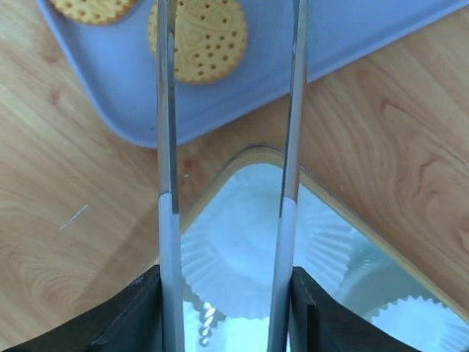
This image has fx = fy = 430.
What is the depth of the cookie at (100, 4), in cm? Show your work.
Physical size ≈ 3.9 cm
Endpoints: (52, 4), (133, 4)
Size in the image = 133 − 52 = 81 px
Depth = focal length × physical size ÷ size in the image = 430 × 3.9 ÷ 81 = 20.7 cm
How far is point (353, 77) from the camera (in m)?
0.220
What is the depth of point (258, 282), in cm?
23.3
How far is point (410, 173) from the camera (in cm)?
23.2
